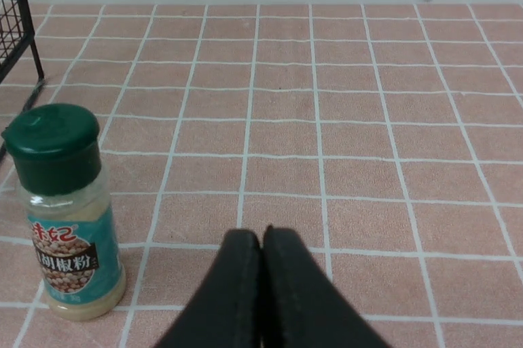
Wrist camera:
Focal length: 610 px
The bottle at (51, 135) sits 9.9 inches from the camera.
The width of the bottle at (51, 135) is 1.4 inches.
